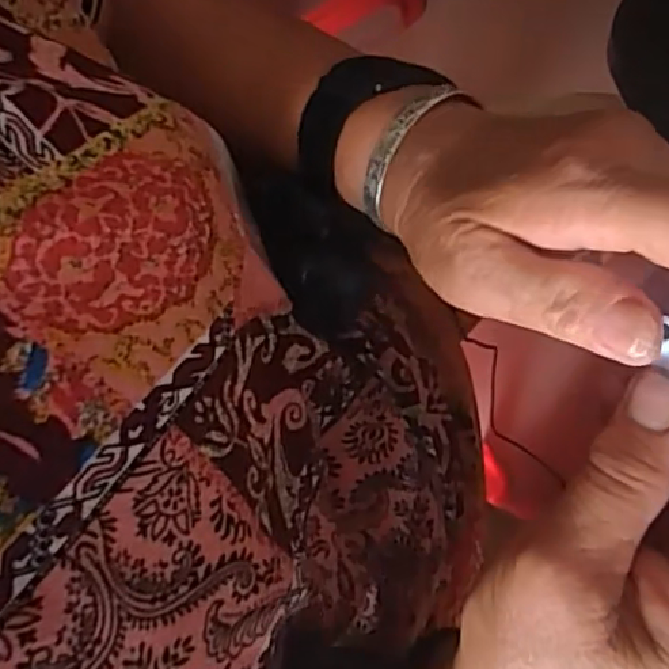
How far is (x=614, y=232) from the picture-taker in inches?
7.36

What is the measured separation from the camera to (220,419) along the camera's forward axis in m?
0.225

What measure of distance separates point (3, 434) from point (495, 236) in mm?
128

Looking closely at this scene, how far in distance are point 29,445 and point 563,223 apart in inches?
5.47

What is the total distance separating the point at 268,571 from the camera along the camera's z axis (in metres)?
0.229

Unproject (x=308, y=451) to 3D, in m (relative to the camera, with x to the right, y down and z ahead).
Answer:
(-0.006, 0.039, 0.279)

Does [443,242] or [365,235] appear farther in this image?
[365,235]

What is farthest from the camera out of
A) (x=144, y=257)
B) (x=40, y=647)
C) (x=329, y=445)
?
(x=329, y=445)

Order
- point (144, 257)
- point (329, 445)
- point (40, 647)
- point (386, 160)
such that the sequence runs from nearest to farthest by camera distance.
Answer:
point (40, 647)
point (144, 257)
point (386, 160)
point (329, 445)

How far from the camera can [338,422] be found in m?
0.303

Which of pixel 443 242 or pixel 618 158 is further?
pixel 443 242

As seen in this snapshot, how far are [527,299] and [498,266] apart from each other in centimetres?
1.2

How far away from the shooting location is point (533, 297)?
20.2 cm

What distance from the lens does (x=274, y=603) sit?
0.228m

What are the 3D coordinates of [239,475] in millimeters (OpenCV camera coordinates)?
(-24, 38, 229)

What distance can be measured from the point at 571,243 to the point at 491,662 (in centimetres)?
11.2

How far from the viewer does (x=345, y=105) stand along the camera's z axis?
0.268 metres

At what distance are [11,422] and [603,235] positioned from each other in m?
0.148

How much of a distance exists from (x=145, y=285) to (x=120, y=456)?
1.74 inches

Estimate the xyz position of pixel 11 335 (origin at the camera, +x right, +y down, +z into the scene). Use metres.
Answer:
(-0.072, -0.001, 0.192)

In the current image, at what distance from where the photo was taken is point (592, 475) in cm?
19.5

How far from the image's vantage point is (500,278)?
20.6cm

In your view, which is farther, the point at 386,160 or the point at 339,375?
the point at 339,375
